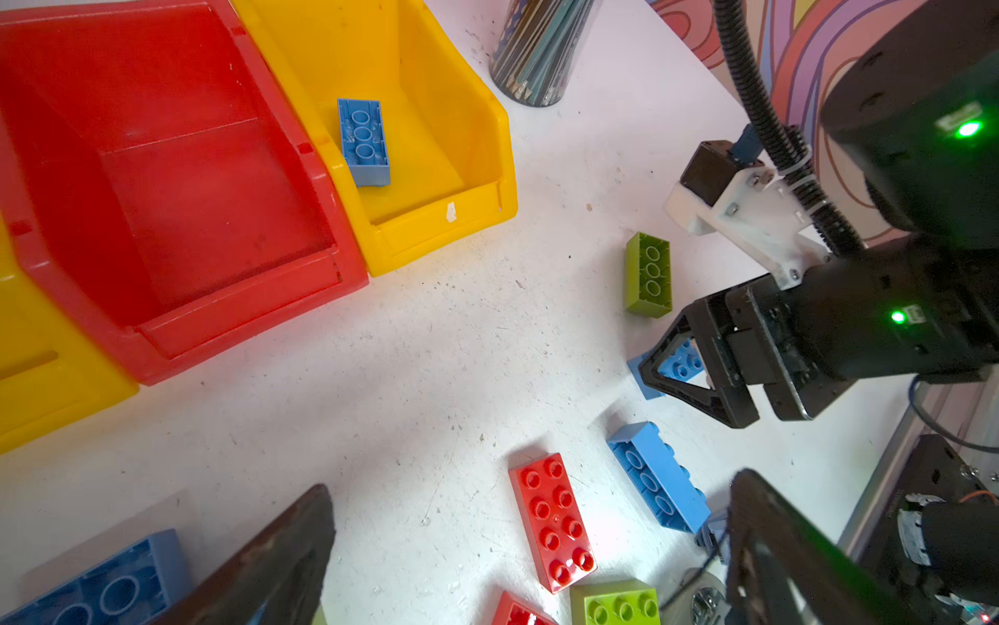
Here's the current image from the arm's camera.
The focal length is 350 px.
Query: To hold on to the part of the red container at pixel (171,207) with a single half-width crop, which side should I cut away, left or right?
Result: right
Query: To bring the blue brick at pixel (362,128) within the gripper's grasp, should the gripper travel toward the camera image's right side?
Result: no
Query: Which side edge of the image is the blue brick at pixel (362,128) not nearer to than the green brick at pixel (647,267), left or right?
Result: right
